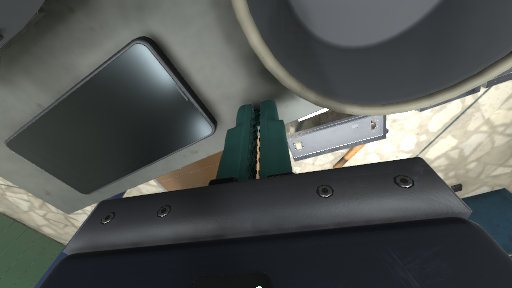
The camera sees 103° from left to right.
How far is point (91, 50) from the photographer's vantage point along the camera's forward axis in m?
0.13

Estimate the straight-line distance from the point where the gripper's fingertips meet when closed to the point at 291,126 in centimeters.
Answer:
86.5

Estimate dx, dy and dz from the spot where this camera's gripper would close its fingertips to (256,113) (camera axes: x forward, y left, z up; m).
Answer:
(-0.005, 0.002, 0.000)

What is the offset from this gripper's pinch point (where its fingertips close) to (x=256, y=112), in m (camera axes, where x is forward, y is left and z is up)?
(-0.005, 0.002, 0.001)

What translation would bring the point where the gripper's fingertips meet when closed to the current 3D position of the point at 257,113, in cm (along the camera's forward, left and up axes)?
(-0.6, 0.1, 0.0)

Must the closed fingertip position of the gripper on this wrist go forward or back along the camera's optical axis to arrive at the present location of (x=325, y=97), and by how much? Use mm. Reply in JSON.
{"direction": "back", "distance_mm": 53}

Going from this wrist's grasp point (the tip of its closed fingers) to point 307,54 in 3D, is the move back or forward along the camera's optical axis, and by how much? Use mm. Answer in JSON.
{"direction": "back", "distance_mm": 44}

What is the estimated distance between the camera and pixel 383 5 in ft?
0.36

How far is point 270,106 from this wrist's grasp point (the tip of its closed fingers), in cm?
1.9

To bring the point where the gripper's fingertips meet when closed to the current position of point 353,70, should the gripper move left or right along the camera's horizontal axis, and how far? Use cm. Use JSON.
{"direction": "right", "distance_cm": 5.1}

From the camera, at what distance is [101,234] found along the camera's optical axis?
64mm

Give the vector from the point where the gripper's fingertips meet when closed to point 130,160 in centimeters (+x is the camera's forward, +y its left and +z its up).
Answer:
(2.2, 10.8, -3.6)

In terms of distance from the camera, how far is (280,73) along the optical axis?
8.9 centimetres

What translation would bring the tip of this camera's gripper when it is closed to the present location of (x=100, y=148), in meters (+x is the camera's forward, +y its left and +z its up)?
(0.014, 0.127, -0.025)

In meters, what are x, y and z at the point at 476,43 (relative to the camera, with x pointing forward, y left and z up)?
(0.093, -0.100, 0.045)

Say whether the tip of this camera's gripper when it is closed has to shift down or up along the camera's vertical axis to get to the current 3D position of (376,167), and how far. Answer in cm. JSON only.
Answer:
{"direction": "down", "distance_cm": 2.9}

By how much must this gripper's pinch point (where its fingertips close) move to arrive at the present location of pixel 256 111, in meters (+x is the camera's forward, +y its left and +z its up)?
(-0.006, 0.002, 0.001)
